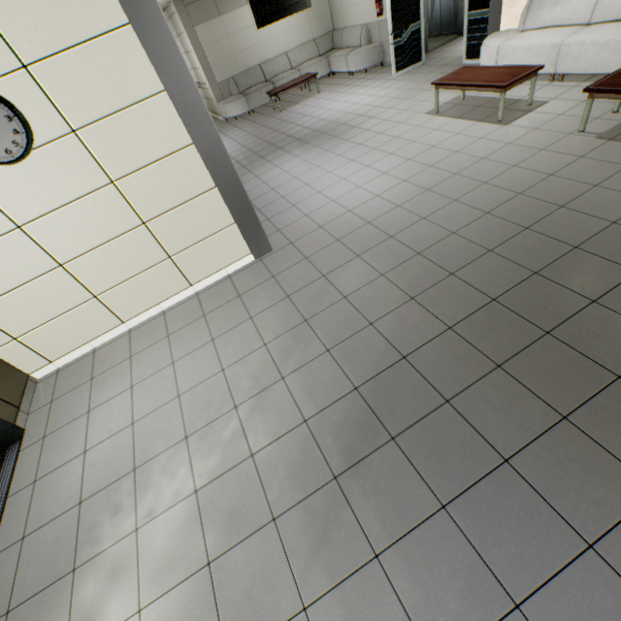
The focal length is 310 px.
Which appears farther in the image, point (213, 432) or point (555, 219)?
point (555, 219)

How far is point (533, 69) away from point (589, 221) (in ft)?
11.1

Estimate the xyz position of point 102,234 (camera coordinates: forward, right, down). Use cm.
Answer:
(346, -232, -85)

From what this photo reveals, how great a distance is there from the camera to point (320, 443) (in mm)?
2400

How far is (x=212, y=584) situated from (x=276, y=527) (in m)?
0.51

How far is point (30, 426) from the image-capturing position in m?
3.48

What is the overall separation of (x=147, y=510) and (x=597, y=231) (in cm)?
472

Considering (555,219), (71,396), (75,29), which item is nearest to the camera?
(75,29)

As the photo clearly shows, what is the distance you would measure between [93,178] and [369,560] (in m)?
4.03

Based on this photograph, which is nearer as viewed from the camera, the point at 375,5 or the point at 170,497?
the point at 170,497

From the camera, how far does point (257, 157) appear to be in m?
7.55

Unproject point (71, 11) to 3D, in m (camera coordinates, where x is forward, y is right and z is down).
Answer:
(2.50, -1.93, -2.41)

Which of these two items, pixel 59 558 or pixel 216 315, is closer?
pixel 59 558

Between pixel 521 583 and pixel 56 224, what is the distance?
184 inches

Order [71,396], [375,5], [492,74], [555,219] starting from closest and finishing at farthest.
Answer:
[555,219] < [71,396] < [492,74] < [375,5]

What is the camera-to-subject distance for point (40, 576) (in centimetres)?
234

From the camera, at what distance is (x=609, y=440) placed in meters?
1.90

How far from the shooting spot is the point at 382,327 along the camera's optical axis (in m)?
2.98

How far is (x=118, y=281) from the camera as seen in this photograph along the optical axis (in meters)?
3.83

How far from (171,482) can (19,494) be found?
1.65 metres

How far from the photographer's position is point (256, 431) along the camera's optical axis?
263 cm

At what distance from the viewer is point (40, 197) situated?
3057mm

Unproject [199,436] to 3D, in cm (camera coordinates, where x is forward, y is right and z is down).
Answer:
(276, -99, 112)
